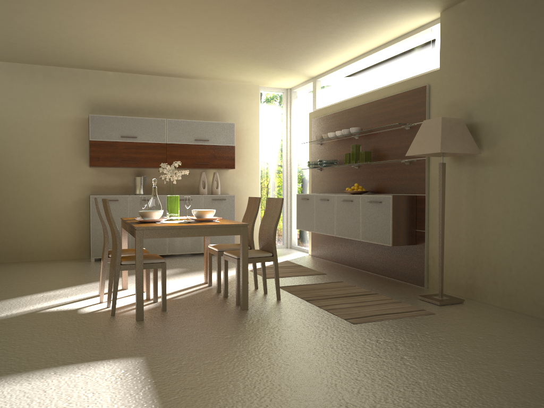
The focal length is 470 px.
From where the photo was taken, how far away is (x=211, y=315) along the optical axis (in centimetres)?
410

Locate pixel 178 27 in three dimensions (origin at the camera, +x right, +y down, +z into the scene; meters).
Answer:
(-1.10, -2.06, 5.52)

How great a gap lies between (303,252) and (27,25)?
5.29m

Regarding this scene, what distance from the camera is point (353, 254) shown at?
21.7 ft

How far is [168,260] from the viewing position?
24.1 ft

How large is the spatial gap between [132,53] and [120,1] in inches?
72.3

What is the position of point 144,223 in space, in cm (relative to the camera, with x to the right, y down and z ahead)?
(-115, 18, 425)

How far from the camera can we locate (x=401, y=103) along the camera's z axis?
5.61 m

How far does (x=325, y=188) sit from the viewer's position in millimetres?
7344

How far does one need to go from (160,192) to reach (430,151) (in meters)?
4.85

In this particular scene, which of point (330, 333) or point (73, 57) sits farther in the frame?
point (73, 57)

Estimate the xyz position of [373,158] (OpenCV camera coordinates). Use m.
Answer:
(1.32, -0.60, 6.15)

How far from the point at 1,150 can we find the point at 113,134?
5.29 ft

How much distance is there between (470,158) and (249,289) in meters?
2.68

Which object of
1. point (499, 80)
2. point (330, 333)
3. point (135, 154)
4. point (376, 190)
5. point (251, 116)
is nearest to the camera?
point (330, 333)

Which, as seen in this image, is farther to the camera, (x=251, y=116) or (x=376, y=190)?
(x=251, y=116)

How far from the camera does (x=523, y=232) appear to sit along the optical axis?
414 centimetres

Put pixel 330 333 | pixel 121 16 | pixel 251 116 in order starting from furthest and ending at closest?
pixel 251 116
pixel 121 16
pixel 330 333

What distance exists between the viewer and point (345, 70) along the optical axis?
7059 mm

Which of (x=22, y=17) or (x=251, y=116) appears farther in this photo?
(x=251, y=116)

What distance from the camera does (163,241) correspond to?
7609mm

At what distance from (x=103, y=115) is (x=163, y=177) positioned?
327cm

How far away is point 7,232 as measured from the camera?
23.2 ft
